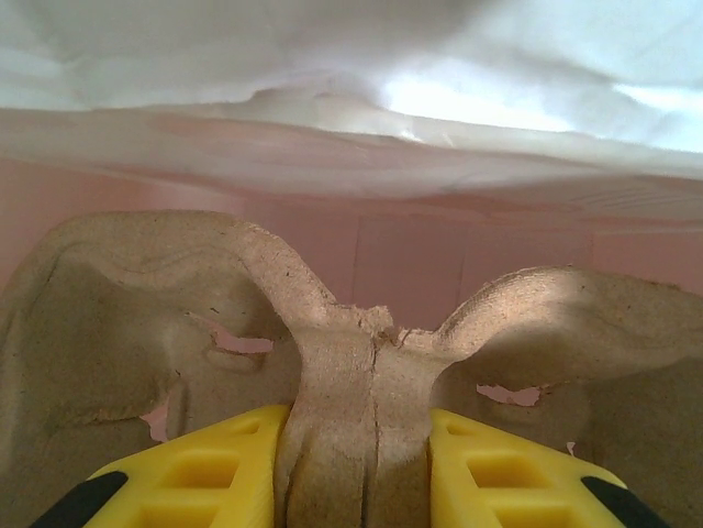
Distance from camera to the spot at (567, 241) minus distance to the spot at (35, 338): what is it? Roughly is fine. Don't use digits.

fifteen centimetres

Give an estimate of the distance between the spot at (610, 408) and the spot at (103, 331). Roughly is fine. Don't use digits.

thirteen centimetres

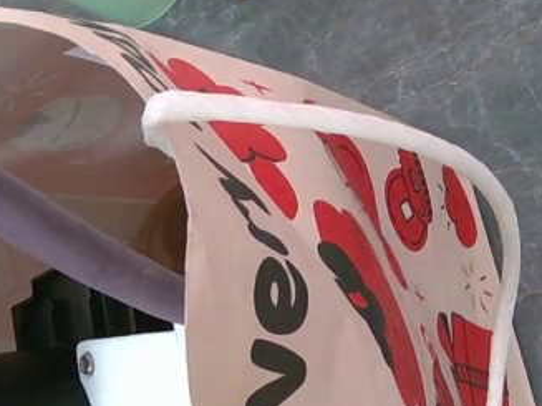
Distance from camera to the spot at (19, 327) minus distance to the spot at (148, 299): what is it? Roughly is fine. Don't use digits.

nine centimetres

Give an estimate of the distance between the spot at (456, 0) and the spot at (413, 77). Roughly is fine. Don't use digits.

four centimetres

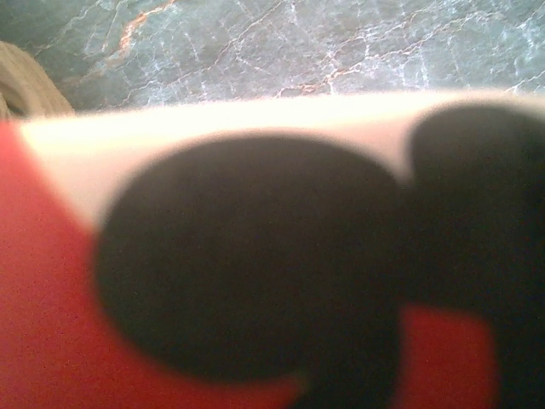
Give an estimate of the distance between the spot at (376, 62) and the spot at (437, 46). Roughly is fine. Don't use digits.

five centimetres

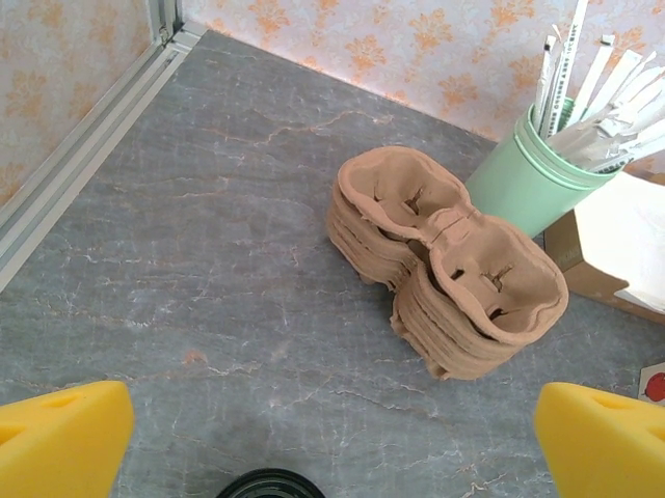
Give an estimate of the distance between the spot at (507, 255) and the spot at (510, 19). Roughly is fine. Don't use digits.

thirty-three centimetres

